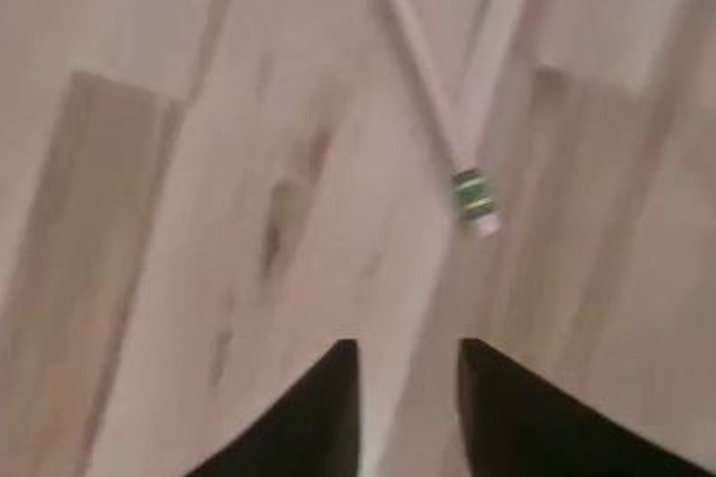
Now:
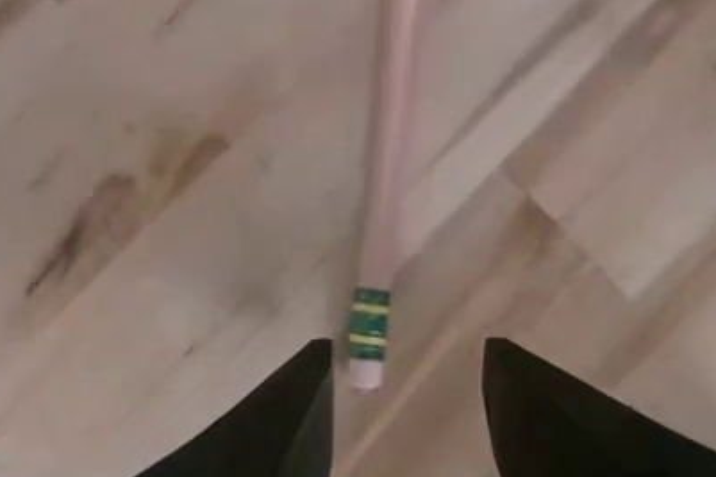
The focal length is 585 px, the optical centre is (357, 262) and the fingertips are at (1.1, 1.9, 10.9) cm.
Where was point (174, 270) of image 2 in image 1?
[339, 226]
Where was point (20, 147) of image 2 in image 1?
[217, 198]
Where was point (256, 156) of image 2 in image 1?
[352, 131]
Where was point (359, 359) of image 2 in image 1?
[476, 218]
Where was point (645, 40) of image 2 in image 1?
out of view
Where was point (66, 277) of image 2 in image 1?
[280, 260]
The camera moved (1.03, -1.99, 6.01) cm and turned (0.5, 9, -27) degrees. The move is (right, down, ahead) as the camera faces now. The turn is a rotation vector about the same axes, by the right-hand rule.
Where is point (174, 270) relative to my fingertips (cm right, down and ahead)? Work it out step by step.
Match in image 1: (339, 226)
Lens distortion: small
Corrected for the turn = (339, 226) rotated by (-0.5, -9, 27) degrees = (267, 205)
Disparity in x = 267 - 174 = 93 px
Pixels from centre = 267 - 357 = -90 px
Depth = (focal length · move right - pixels from centre · move ahead) / disparity = (585 · 1.03 - (-90) · 6.01) / 93 = (602.55 - (-540.9)) / 93 = 1143.45 / 93 = 12.3 cm
Right of the camera = (x - centre x) · depth / focal length = (174 - 357) · 12.3 / 585 = -3.8 cm
Down from the camera = (y - centre y) · depth / focal length = (270 - 262) · 12.3 / 585 = 0.2 cm
Offset = (right, down, depth) - fingertips = (-3.8, 0.2, 12.3) - (1.1, 1.9, 10.9) = (-4.9, -1.7, 1.4) cm
Is that point where the fingertips would close? no
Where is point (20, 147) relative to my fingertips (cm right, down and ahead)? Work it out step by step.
Match in image 1: (217, 198)
Lens distortion: small
Corrected for the turn = (217, 198) rotated by (-0.5, -9, 27) degrees = (165, 119)
Disparity in x = 165 - 20 = 145 px
Pixels from centre = 165 - 357 = -192 px
Depth = (focal length · move right - pixels from centre · move ahead) / disparity = (585 · 1.03 - (-192) · 6.01) / 145 = (602.55 - (-1153.92)) / 145 = 1756.47 / 145 = 12.1 cm
Right of the camera = (x - centre x) · depth / focal length = (20 - 357) · 12.1 / 585 = -7.0 cm
Down from the camera = (y - centre y) · depth / focal length = (147 - 262) · 12.1 / 585 = -2.4 cm
Offset = (right, down, depth) - fingertips = (-7.0, -2.4, 12.1) - (1.1, 1.9, 10.9) = (-8.1, -4.3, 1.2) cm
Is that point where the fingertips would close? no
